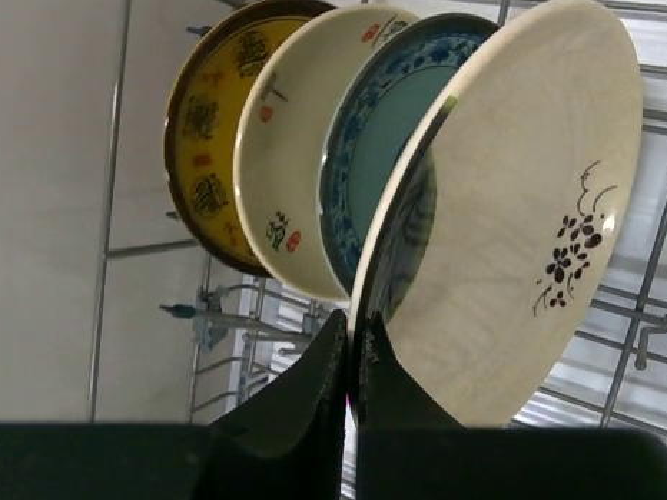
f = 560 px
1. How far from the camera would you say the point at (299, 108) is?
27.1 centimetres or so.
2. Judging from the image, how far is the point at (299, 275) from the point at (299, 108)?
That's roughly 8.2 centimetres.
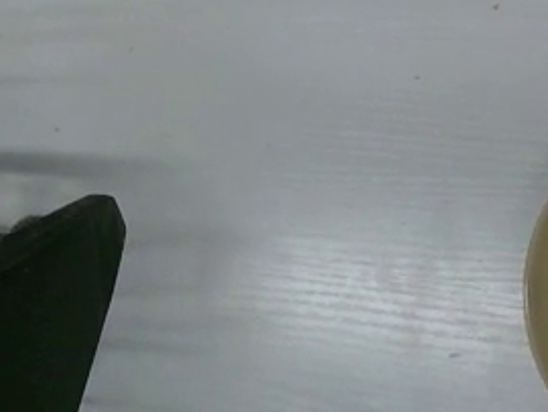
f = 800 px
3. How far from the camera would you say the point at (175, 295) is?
43.4 centimetres or so.
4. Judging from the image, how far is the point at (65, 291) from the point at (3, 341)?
That's roughly 2.1 centimetres.
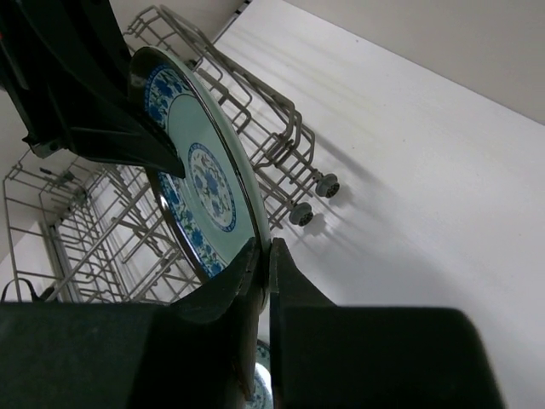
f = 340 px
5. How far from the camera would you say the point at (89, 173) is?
75.0 centimetres or so.
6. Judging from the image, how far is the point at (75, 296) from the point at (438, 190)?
That's roughly 67.5 centimetres.
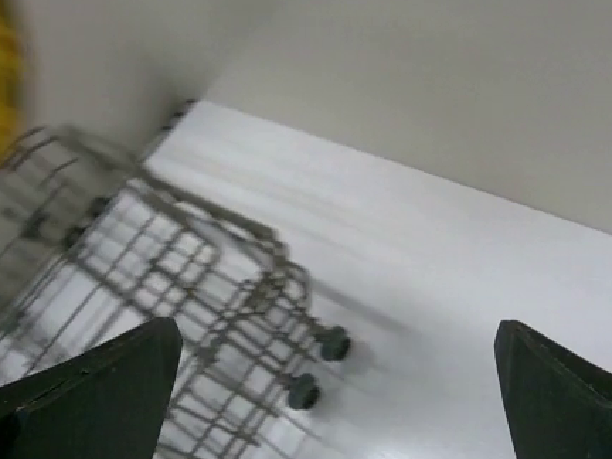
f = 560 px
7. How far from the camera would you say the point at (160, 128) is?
90.9 centimetres or so.
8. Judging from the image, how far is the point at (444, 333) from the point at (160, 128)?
That's roughly 59.5 centimetres.
